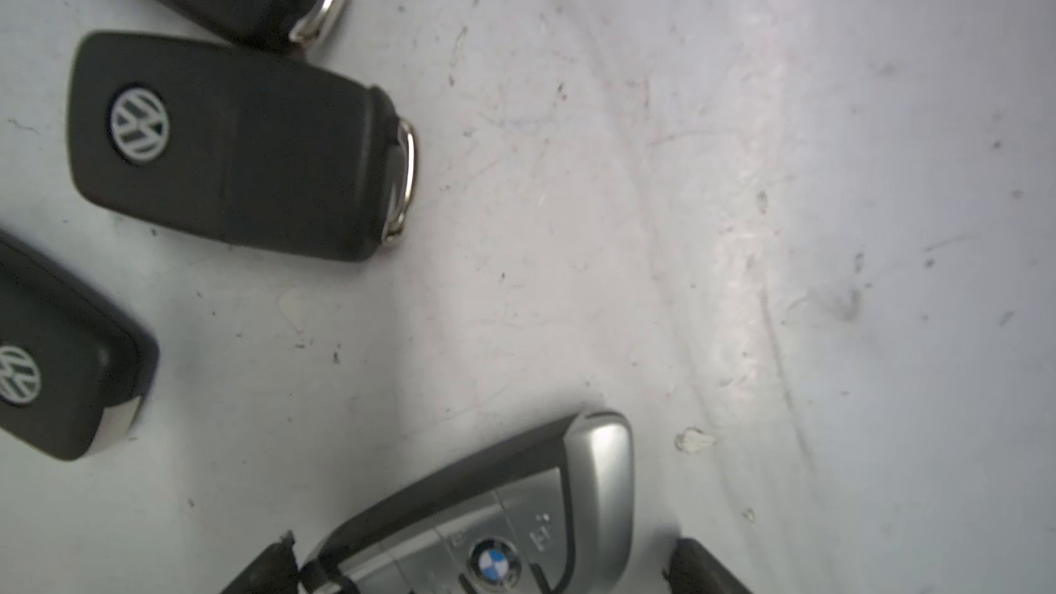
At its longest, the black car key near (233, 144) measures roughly 0.07 m.
